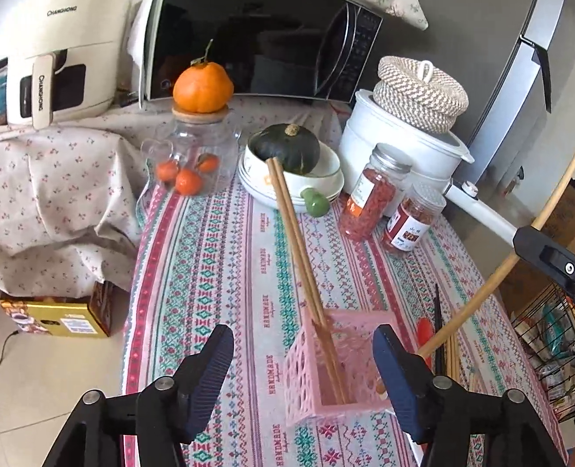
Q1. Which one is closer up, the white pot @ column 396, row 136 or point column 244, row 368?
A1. point column 244, row 368

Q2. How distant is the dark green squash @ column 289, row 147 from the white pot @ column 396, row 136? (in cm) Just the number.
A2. 16.6

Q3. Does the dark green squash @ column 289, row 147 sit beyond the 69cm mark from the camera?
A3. No

